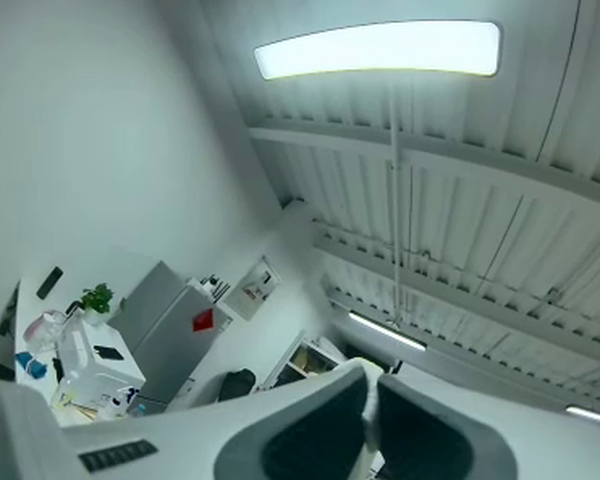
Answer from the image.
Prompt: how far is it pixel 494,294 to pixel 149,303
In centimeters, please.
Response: 278.2 cm.

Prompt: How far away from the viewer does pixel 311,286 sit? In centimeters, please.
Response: 361.6 cm.

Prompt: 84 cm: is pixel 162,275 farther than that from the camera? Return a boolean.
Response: True

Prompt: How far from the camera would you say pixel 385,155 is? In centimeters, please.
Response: 132.1 cm.

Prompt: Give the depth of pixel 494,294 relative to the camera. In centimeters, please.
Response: 168.8 cm.

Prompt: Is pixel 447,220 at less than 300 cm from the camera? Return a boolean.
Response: True

